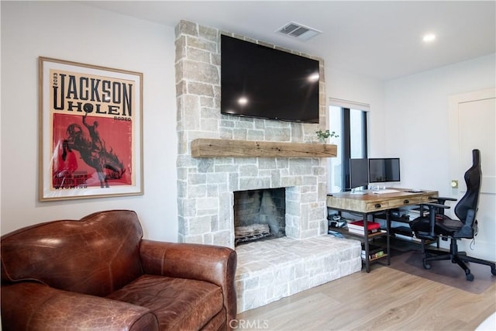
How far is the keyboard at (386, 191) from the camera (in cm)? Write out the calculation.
Edges: (372, 192), (399, 190)
Actual size ~ 35.9 cm
Size in the image = sqrt((399 - 372)**2 + (192 - 190)**2) = 27 px
Focal length ~ 280 px
Distance = focal length * actual size / size in the image = 280 * 35.9 / 27 = 372.3 cm
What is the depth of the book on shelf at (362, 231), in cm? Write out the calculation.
Edges: (347, 229), (379, 230)
Actual size ~ 35.8 cm
Size in the image = sqrt((379 - 347)**2 + (230 - 229)**2) = 32 px
Distance = focal length * actual size / size in the image = 280 * 35.8 / 32 = 313.2 cm
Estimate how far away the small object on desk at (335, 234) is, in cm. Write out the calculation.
Edges: (327, 231), (344, 237)
Actual size ~ 21.3 cm
Size in the image = sqrt((344 - 327)**2 + (237 - 231)**2) = 18 px
Distance = focal length * actual size / size in the image = 280 * 21.3 / 18 = 331.3 cm
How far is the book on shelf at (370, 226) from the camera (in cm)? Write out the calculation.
Edges: (347, 223), (380, 227)
Actual size ~ 38.0 cm
Size in the image = sqrt((380 - 347)**2 + (227 - 223)**2) = 33 px
Distance = focal length * actual size / size in the image = 280 * 38.0 / 33 = 322.4 cm
